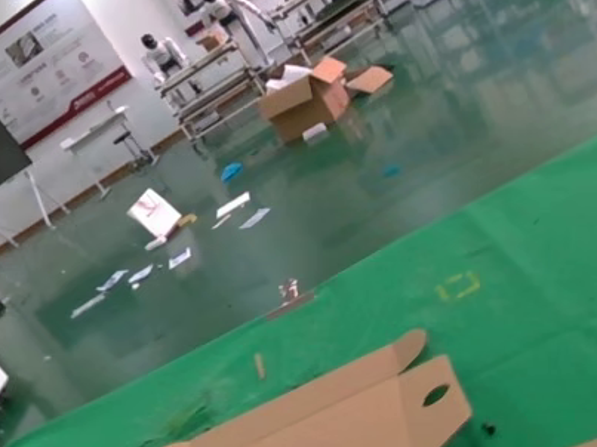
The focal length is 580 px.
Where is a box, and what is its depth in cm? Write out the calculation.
Location: (317, 99)
Endpoints: (273, 124), (343, 80)
Size in the image = √((343 − 273)² + (124 − 80)²) = 83 px
Real size ≈ 63.4 cm
Distance from the camera = focal length × real size ÷ size in the image = 580 × 63.4 ÷ 83 = 443.0 cm
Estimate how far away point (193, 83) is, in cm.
696.2
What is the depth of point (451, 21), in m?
5.338
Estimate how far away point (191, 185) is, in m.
5.406
